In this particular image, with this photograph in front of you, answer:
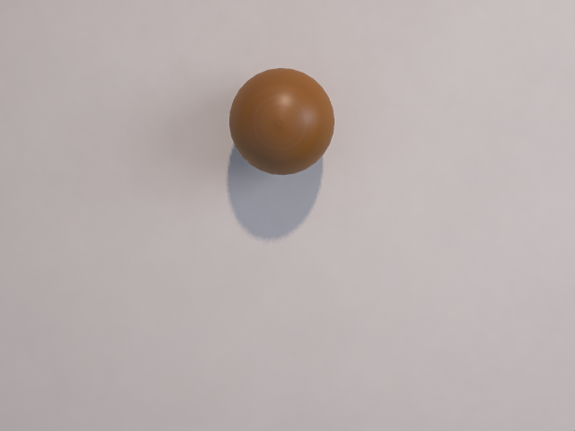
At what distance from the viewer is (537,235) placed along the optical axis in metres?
0.219

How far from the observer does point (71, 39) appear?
20.9 cm

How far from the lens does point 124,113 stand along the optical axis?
8.41 inches

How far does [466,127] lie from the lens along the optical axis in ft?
0.694

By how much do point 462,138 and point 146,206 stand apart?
0.452 feet

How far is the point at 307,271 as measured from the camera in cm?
22.5

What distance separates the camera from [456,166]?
21.5cm

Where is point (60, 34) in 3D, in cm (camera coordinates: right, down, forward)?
(-9.3, -7.4, 20.8)

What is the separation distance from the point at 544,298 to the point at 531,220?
0.036 m

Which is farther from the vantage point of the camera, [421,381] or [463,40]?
[421,381]

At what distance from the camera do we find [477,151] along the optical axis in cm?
21.3

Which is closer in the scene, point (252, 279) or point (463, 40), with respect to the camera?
point (463, 40)

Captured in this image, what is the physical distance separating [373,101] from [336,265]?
0.072 metres

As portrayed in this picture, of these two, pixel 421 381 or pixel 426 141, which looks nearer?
pixel 426 141

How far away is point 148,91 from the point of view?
21.2 cm

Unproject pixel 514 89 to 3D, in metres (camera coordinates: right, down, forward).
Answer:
(0.093, -0.052, 0.208)

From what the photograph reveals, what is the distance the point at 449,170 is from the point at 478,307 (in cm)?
6.3
